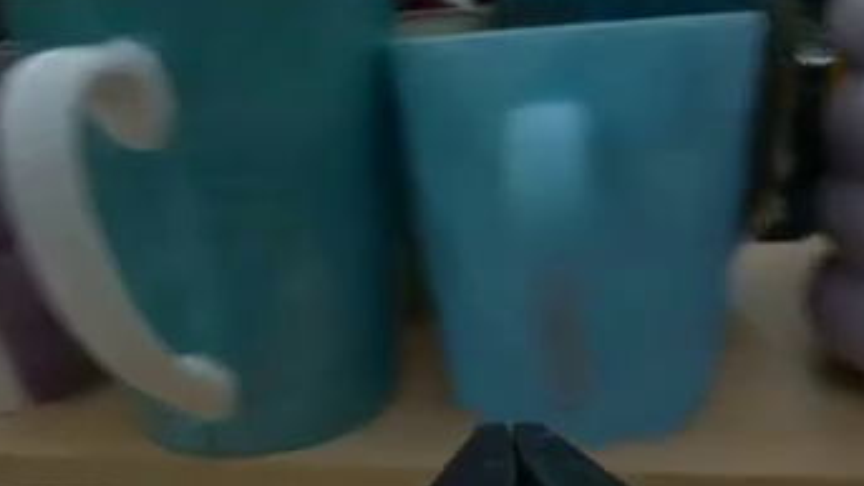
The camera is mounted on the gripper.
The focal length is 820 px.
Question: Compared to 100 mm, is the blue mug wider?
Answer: no

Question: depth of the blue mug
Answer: 171 mm, roughly.

